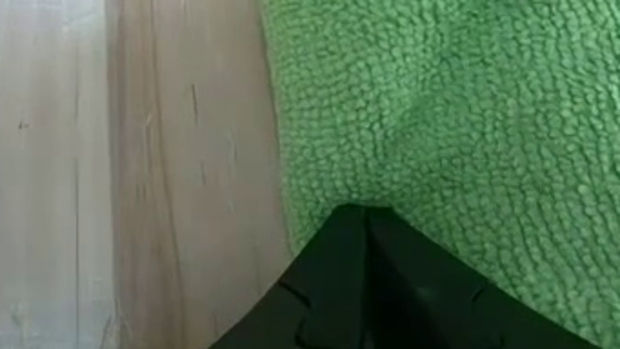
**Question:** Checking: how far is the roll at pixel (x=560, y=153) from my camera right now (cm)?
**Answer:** 9.3

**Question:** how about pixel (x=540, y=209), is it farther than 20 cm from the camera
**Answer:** No.

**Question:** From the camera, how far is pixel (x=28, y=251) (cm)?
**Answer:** 10.0

